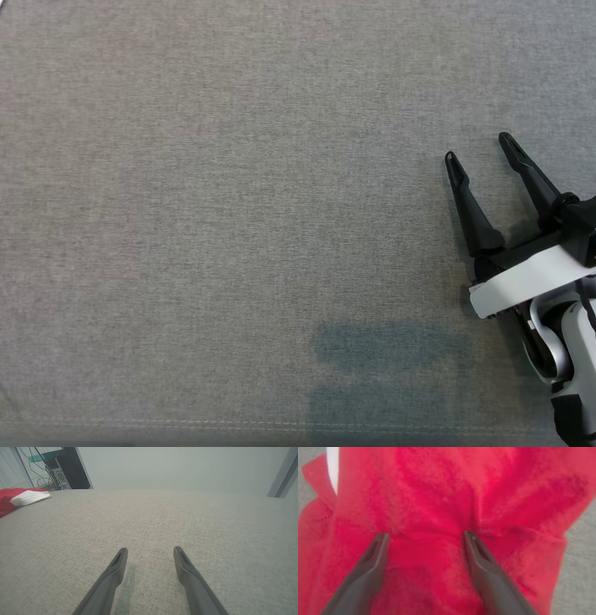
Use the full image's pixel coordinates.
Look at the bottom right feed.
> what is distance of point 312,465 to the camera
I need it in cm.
13.6 cm, roughly.
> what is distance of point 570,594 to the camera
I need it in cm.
11.7 cm, roughly.
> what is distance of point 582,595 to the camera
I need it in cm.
11.7 cm, roughly.
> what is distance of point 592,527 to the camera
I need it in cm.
13.1 cm, roughly.
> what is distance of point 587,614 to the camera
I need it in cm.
11.4 cm, roughly.
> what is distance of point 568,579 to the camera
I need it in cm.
11.9 cm, roughly.
